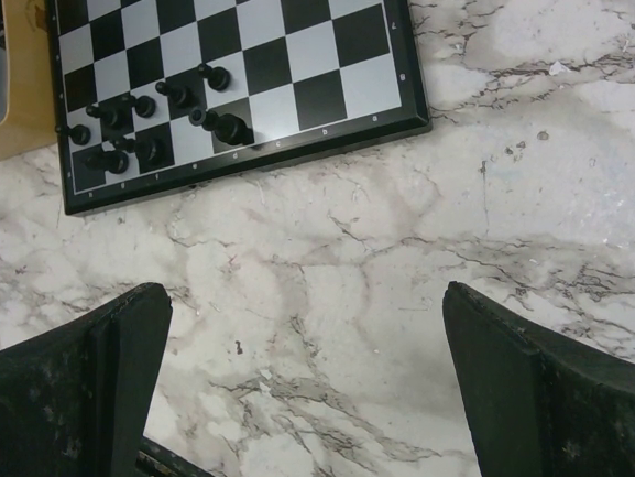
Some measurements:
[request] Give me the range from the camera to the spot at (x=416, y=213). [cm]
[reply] ~28.6 cm
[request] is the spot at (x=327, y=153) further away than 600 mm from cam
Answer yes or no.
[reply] no
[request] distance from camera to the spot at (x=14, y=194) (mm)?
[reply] ~412 mm
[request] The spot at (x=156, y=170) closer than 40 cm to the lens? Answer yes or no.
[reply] yes
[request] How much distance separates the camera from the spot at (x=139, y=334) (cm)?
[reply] ~12.5 cm
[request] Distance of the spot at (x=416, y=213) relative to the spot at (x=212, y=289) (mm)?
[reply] ~151 mm
